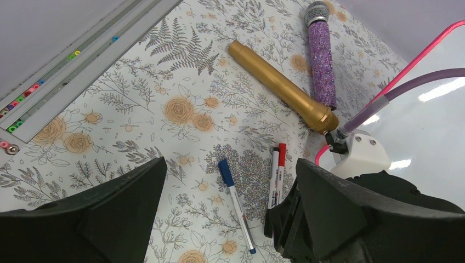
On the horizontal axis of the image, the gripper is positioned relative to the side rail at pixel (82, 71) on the right.
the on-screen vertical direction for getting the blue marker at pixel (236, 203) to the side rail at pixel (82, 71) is up
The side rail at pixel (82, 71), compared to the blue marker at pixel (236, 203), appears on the left side in the image.
